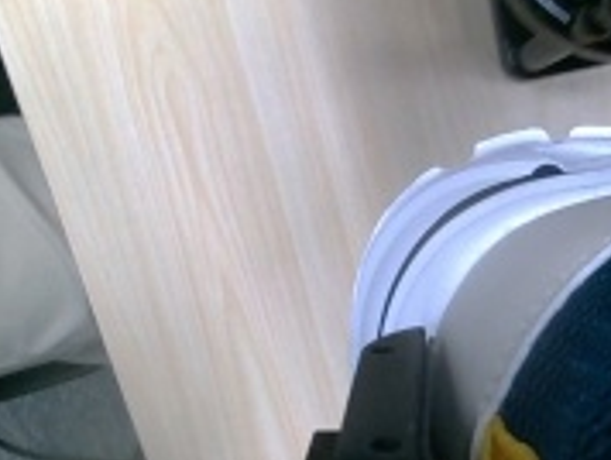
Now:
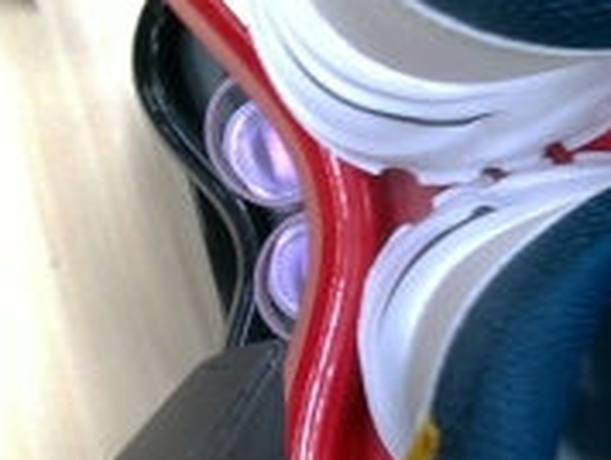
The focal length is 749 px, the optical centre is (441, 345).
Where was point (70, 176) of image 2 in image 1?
out of view
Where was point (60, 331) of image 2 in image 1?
out of view
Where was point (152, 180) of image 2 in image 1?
out of view
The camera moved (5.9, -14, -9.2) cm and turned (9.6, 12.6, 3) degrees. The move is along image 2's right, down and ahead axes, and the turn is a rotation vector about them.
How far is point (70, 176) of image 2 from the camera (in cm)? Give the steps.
Same point in image 1: out of view, so can't triangulate
Depth by eye ≈ 43.6 cm
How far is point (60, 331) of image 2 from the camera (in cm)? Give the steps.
Same point in image 1: out of view, so can't triangulate
Depth by eye ≈ 44.0 cm
